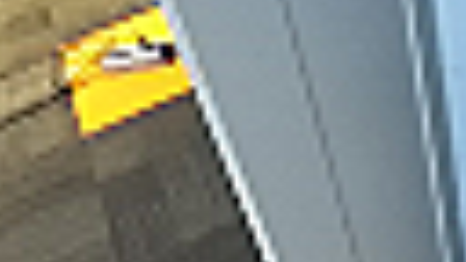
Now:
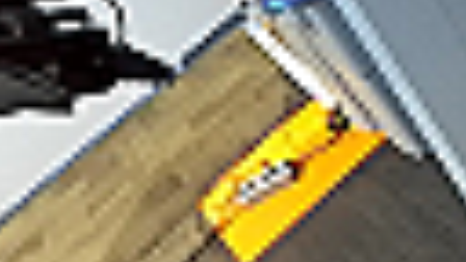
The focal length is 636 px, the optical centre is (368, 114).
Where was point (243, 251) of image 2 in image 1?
[88, 118]
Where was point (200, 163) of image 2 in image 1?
[77, 9]
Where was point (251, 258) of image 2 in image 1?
[93, 128]
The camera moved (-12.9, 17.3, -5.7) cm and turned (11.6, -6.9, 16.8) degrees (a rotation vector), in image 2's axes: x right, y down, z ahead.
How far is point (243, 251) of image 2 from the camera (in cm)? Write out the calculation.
Same point in image 1: (88, 118)
Lens distortion: small
Without the rotation = (88, 118) rotated by (-11.6, 6.9, -16.8) degrees = (198, 314)
Shift in y = 314 - 251 = 63 px
Pixels from centre = 314 - 114 = 200 px
Depth = (focal length × move down - pixels from centre × move ahead) / shift = (636 × 17.3 - 200 × (-5.7)) / 63 = (11002.8 - (-1140)) / 63 = 12142.8 / 63 = 192.7 cm
